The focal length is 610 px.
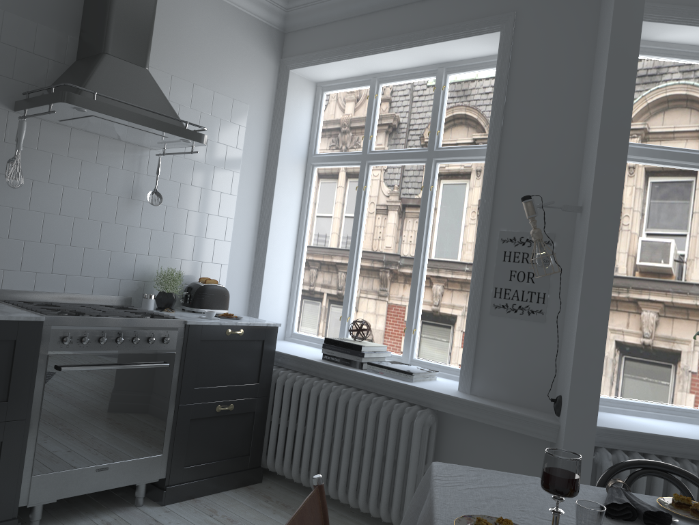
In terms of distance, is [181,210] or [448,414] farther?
[181,210]

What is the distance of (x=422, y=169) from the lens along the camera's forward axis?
161 inches

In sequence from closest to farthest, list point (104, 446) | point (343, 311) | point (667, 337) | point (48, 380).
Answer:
point (48, 380)
point (104, 446)
point (667, 337)
point (343, 311)

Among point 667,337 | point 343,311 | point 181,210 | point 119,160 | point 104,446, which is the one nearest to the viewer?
point 104,446

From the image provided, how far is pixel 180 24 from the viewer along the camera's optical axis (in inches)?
154

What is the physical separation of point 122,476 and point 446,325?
81.1 inches

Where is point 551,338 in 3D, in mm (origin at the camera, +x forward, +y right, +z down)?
(3054, 1018, 384)

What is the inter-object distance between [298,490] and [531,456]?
1.55 m

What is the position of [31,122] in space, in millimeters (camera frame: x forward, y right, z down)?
(3271, -1717, -754)

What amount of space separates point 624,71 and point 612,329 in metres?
1.38

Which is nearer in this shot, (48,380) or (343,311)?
(48,380)

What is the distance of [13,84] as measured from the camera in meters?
3.19

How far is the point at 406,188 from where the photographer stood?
4162 mm

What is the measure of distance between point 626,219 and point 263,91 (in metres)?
2.66

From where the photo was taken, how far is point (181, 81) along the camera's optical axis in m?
3.95

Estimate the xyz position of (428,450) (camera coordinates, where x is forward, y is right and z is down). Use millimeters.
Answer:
(3350, 436, 1041)

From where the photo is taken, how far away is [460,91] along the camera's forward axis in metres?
3.96

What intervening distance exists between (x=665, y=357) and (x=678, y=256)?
55cm

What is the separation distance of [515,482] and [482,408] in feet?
4.27

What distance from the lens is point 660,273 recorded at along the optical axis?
10.9 feet

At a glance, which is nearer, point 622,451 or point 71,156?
point 622,451

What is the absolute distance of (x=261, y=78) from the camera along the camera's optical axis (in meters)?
4.45

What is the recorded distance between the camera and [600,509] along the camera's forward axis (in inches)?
55.7
